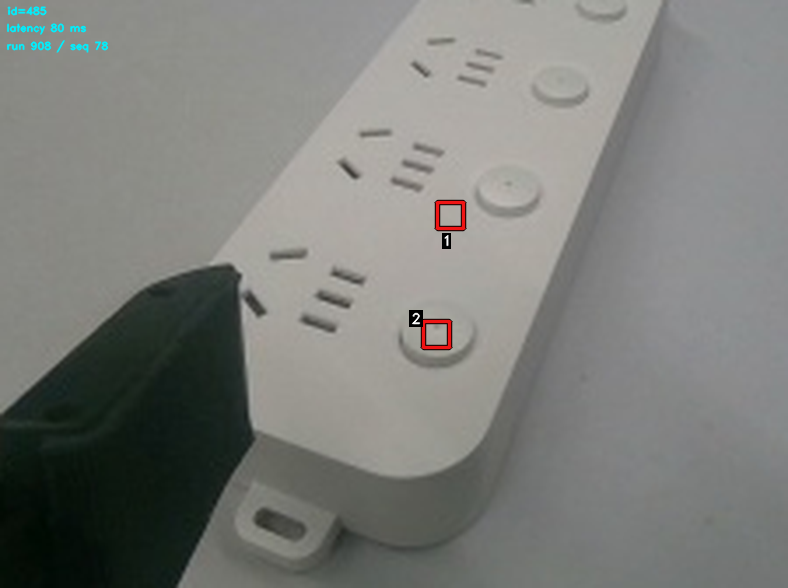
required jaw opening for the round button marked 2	1.4 cm
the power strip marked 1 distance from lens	16.8 cm
